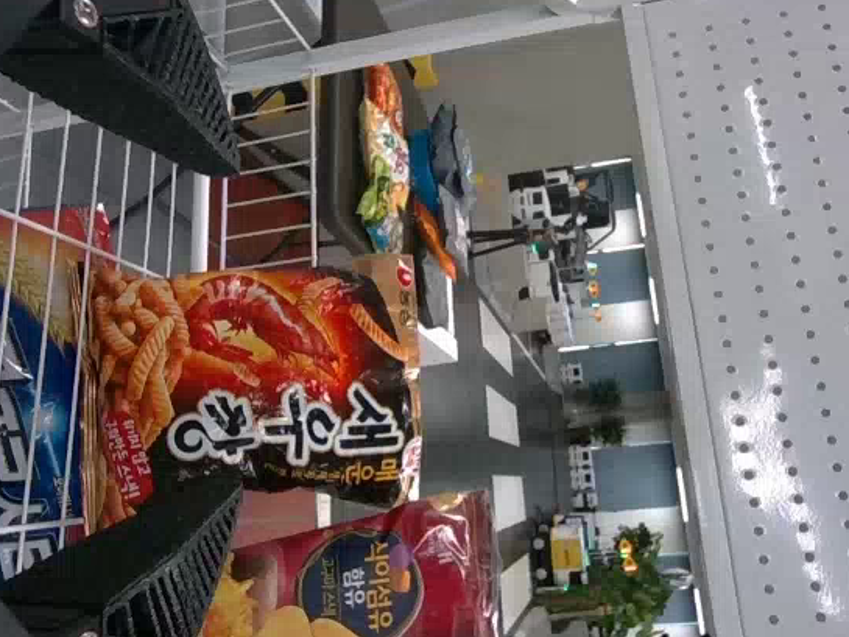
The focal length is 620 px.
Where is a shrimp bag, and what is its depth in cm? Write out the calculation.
Position in the image: (278, 374)
Edges: (83, 399), (416, 387)
Span in the image = √((416 − 83)² + (399 − 387)²) = 333 px
Physical span ≈ 18.6 cm
Distance = focal length × physical span ÷ span in the image = 620 × 18.6 ÷ 333 = 34.6 cm
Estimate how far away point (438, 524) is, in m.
0.364
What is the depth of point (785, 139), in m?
0.396
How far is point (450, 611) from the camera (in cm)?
35.2
